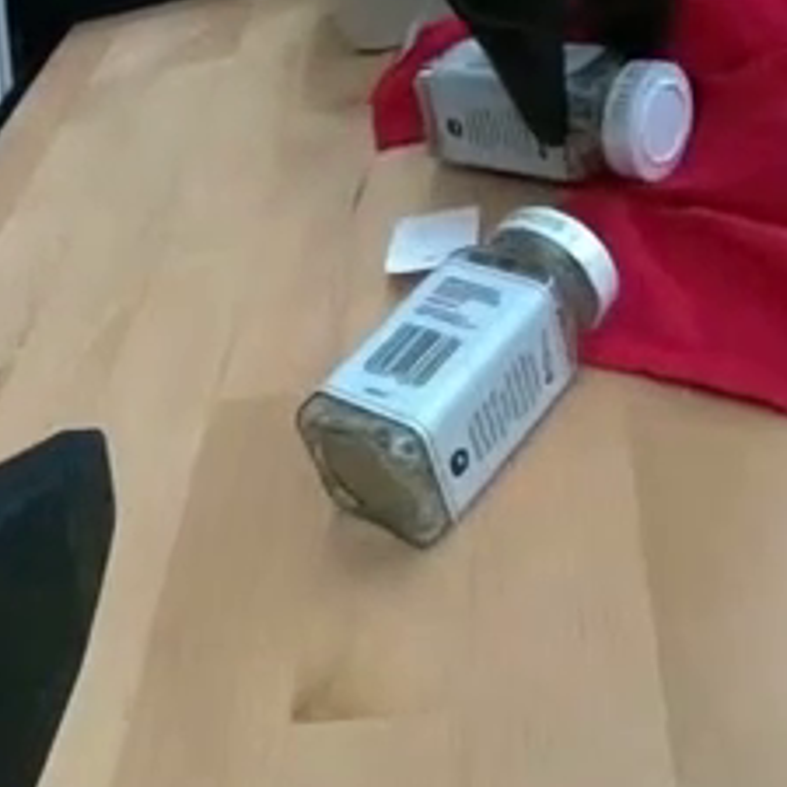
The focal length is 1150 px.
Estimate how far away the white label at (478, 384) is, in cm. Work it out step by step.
True span ≈ 5.3 cm
Edges: (400, 306), (526, 432)
Span in pixels = √((526 - 400)² + (432 - 306)²) = 178 px
Depth = focal length · true span / span in pixels = 1150 · 5.3 / 178 = 34.2 cm
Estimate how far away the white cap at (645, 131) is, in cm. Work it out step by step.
True span ≈ 4.3 cm
Edges: (645, 61), (645, 180)
Span in pixels = 180 - 61 = 119 px
Depth = focal length · true span / span in pixels = 1150 · 4.3 / 119 = 41.6 cm
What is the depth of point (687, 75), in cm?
45.6
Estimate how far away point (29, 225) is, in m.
0.547
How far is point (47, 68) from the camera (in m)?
0.715
